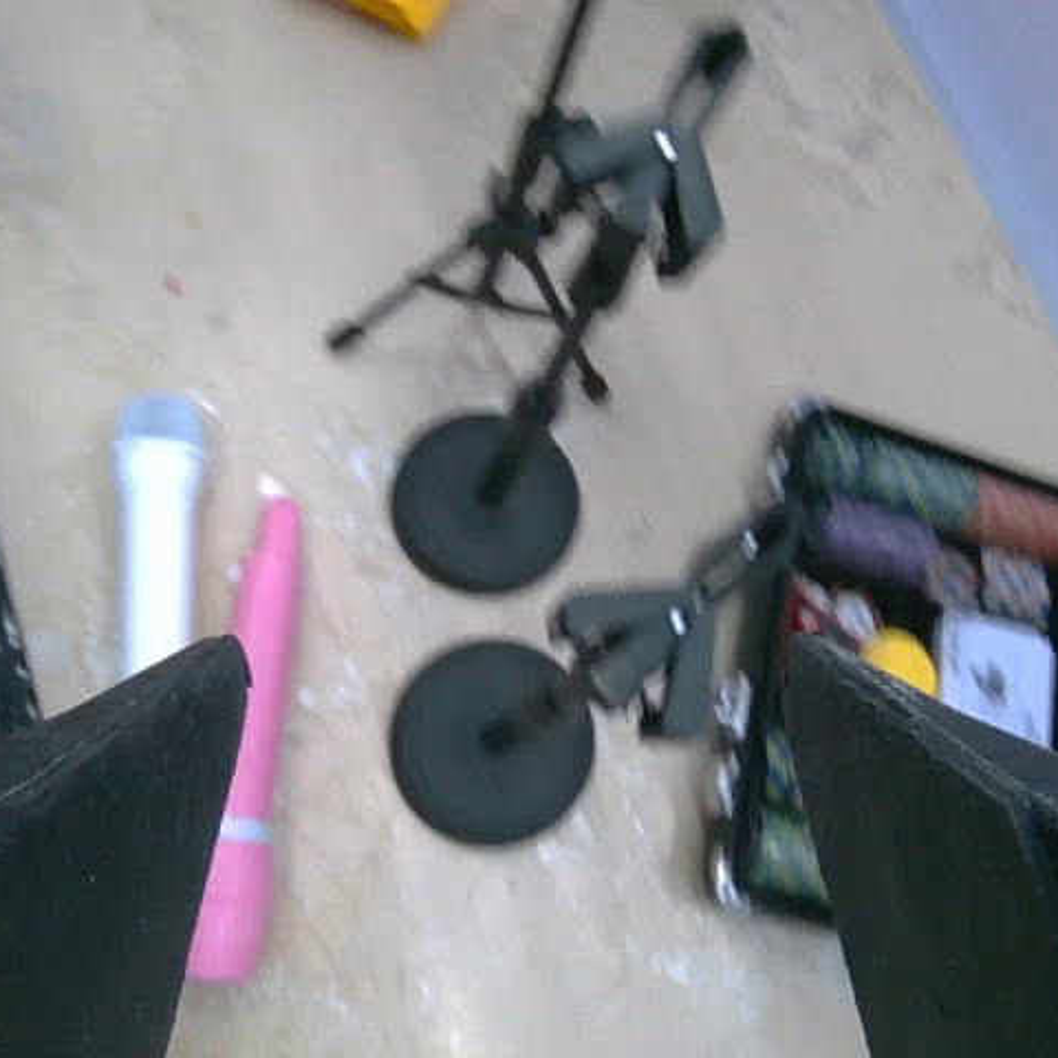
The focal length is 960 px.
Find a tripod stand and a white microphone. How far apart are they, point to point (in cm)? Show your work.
Tripod stand: at (486, 490), depth ≈ 52.0 cm
White microphone: at (162, 452), depth ≈ 47.7 cm
Difference in the image plane ≈ 16.1 cm
Depth difference = 52.0 − 47.7 = 4.3 cm
Total distance = √(difference in the image plane² + depth difference²) = √(16.1² + 4.3²) = 16.7 cm
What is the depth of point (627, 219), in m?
0.27
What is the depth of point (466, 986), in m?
0.47
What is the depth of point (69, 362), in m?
0.53
